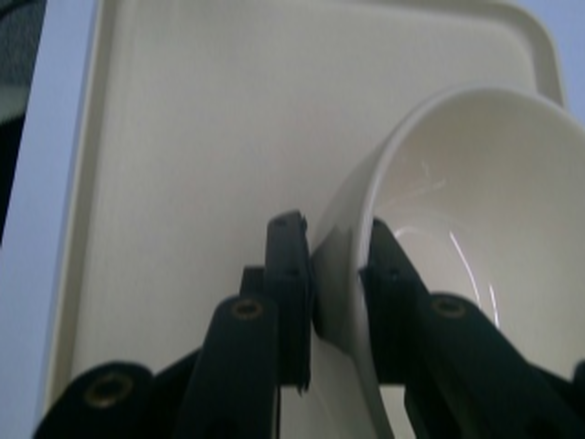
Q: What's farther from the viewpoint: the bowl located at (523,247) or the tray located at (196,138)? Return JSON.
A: {"answer": "tray"}
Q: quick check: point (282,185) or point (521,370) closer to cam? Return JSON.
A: {"answer": "point (521,370)"}
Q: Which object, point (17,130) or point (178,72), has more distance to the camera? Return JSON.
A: {"answer": "point (17,130)"}
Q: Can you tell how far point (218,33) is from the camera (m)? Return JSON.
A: {"answer_m": 0.224}
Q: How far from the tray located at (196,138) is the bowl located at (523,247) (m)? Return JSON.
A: {"answer_m": 0.160}
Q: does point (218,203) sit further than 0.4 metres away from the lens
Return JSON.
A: {"answer": false}
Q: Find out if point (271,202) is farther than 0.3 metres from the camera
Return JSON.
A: {"answer": false}
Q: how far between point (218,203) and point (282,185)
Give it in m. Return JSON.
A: {"answer_m": 0.035}
